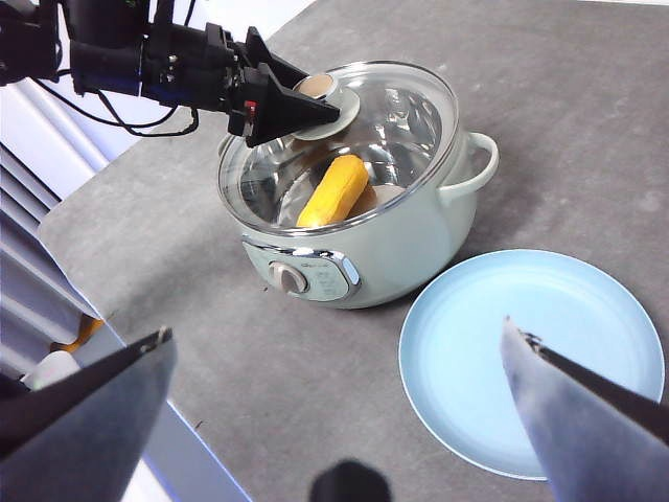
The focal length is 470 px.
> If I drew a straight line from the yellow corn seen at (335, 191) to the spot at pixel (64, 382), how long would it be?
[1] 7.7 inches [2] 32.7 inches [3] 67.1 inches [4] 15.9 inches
[4]
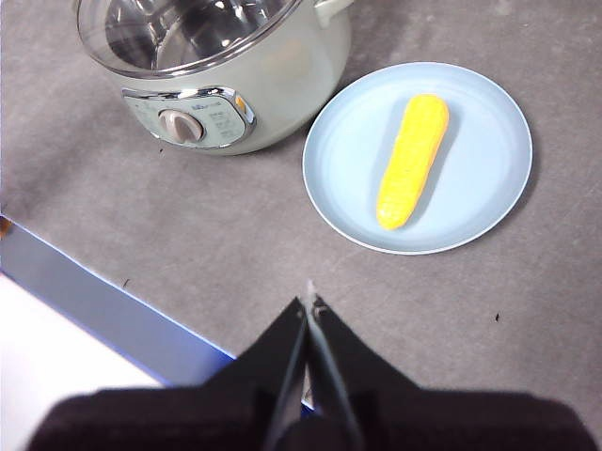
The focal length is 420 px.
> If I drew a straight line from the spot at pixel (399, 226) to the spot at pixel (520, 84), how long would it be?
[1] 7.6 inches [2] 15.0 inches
[1]
